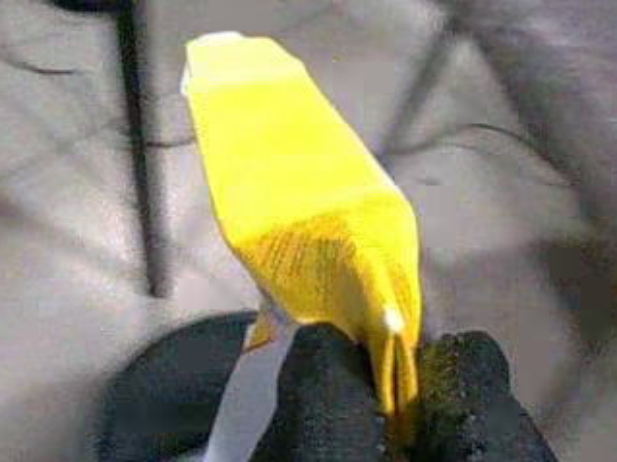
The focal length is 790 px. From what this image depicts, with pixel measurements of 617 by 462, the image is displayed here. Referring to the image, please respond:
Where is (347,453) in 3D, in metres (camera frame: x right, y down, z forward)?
(0.003, 0.020, 0.067)

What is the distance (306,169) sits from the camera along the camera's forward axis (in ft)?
0.39

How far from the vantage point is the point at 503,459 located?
68 millimetres

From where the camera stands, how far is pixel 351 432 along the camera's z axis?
0.230 ft

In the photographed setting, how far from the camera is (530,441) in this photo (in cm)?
7.1

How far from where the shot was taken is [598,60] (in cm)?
60.9

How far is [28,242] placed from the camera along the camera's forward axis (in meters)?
0.93

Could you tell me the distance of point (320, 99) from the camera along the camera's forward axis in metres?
0.14

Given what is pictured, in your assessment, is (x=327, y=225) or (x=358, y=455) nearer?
(x=358, y=455)

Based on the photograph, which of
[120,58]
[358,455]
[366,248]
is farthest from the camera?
[120,58]

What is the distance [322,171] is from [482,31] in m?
0.60

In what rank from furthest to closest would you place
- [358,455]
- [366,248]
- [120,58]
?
[120,58]
[366,248]
[358,455]

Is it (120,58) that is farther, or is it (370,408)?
(120,58)

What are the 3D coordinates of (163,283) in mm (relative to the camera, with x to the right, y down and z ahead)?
(-164, 61, 894)

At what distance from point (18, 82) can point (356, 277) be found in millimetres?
1095

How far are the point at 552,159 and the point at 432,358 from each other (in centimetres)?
54.5

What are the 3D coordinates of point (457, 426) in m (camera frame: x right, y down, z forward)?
(0.014, 0.019, 0.072)

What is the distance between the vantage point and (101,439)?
55.4 cm

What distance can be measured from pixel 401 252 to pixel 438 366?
1.9cm

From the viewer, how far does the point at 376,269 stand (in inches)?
3.67

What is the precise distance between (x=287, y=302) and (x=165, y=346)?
1.651 feet

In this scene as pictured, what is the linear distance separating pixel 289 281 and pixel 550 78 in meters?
0.55

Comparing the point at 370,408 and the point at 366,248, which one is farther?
the point at 366,248
